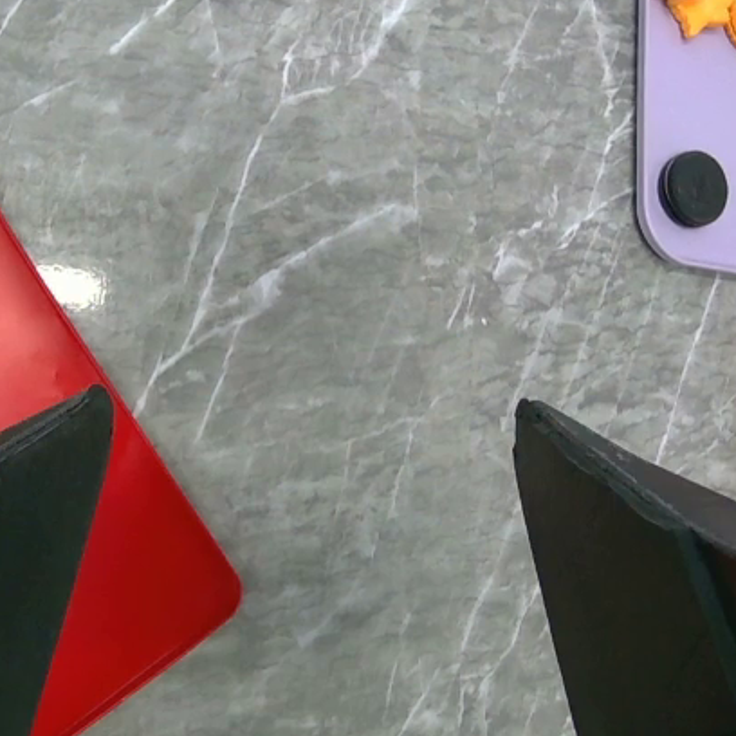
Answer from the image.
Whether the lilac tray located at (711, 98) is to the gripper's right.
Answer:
Yep
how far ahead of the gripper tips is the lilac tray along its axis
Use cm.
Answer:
32.1
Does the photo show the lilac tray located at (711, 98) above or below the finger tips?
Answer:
Above
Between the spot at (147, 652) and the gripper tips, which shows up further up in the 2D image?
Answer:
The gripper tips
